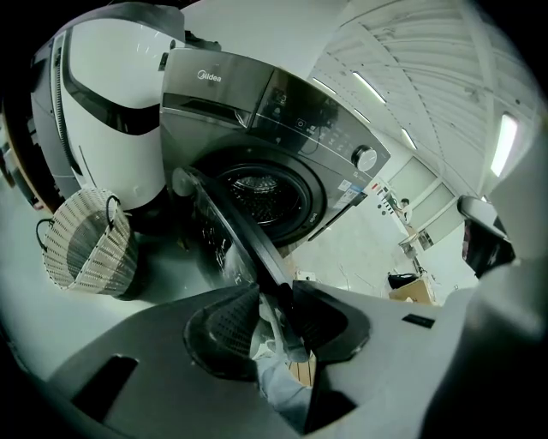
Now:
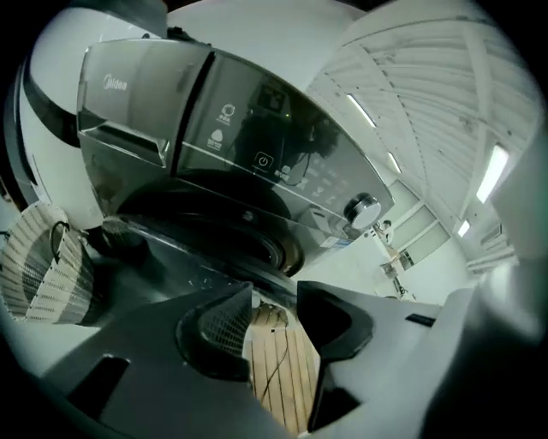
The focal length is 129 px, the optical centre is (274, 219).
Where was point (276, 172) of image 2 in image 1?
[307, 130]
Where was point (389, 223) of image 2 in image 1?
[407, 201]
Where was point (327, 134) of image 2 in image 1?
[332, 107]
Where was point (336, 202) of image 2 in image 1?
[344, 149]
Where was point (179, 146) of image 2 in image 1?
[255, 115]
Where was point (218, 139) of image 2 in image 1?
[277, 112]
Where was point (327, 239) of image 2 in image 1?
[342, 182]
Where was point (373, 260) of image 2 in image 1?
[392, 238]
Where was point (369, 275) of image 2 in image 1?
[388, 254]
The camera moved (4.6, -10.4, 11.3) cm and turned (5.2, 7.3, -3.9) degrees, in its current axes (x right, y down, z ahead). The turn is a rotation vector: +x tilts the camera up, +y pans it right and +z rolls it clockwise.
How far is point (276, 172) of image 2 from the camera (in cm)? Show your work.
Same point in image 1: (307, 130)
Lens distortion: too large to triangulate
Depth by eye ≈ 14.1 cm
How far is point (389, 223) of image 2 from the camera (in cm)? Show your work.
Same point in image 1: (407, 201)
Lens distortion: too large to triangulate
Depth by eye ≈ 336.3 cm
